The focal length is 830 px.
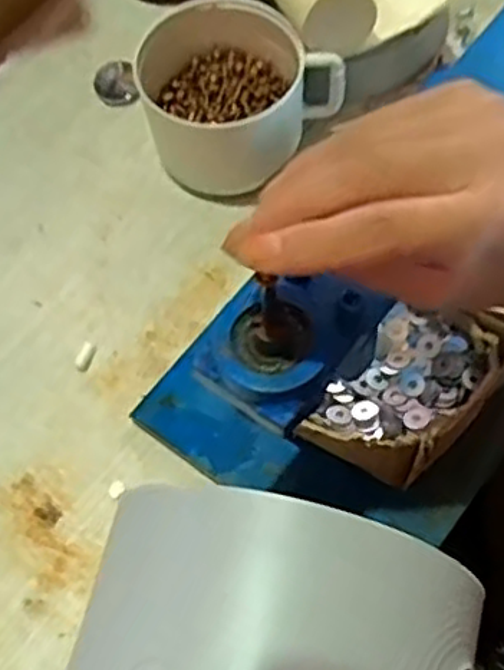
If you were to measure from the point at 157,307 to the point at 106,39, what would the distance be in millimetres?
238

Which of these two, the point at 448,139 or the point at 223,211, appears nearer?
the point at 448,139

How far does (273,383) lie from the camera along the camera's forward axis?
1.085 ft

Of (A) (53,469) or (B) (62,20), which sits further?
(B) (62,20)

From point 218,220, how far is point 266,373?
11.24 inches

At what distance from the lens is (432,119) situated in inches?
11.39

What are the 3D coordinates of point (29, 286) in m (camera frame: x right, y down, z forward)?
(-0.154, -0.031, 0.590)

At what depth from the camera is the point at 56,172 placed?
2.074 feet

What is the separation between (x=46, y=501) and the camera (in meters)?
0.515

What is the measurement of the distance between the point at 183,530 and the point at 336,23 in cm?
38.8

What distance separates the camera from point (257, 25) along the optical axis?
0.597 metres

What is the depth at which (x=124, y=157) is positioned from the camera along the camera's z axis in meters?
0.632

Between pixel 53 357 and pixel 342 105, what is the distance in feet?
0.878

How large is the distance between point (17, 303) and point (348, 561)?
15.08 inches

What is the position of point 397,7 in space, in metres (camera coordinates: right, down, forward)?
(0.100, -0.221, 0.595)

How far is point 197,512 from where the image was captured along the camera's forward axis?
289 millimetres

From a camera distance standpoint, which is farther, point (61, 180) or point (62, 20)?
point (62, 20)

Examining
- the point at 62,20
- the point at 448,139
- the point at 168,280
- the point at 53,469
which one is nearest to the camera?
the point at 448,139

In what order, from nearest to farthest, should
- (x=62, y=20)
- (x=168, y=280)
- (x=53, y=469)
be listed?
(x=53, y=469)
(x=168, y=280)
(x=62, y=20)

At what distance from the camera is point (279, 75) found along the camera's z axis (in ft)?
2.016

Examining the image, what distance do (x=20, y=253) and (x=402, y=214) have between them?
0.398 meters

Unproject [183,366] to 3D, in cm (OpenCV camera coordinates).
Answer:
(-4.5, 2.2, 54.8)

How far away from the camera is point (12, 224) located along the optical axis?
2.022 ft
